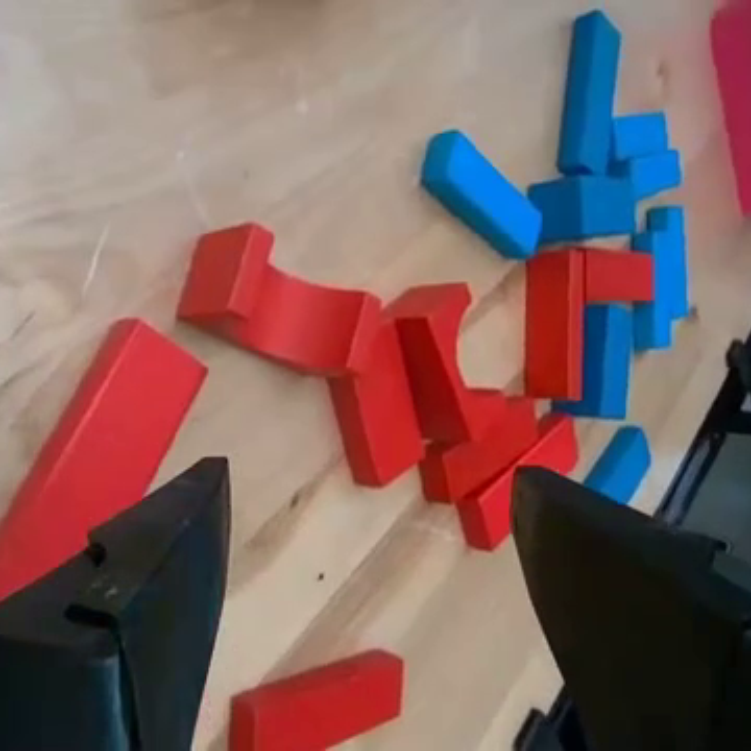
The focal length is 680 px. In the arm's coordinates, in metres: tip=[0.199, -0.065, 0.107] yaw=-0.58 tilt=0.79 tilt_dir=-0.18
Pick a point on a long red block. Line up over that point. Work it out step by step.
Long red block: pixel (92, 459)
Where the gripper would land: (88, 433)
Offset right in the picture ≈ 0.001 m
Offset up in the picture ≈ -0.007 m
Picture right, in the arm's axes = (cos(yaw), sin(yaw)) = (cos(-0.58), sin(-0.58)) = (0.836, -0.548)
Picture up, in the arm's axes = (-sin(yaw), cos(yaw)) = (0.548, 0.836)
Move = offset right × picture right + offset up × picture up = 0.001 × (0.836, -0.548) + (-0.007) × (0.548, 0.836) = (-0.003, -0.006) m
New position = tip + move = (0.199, -0.065) + (-0.003, -0.006) = (0.196, -0.071) m
Length of the move = √((-0.003)² + (-0.006)²) = 0.007 m
Lined up to begin with (within 0.02 m)? 0.007 < 0.02, so yes
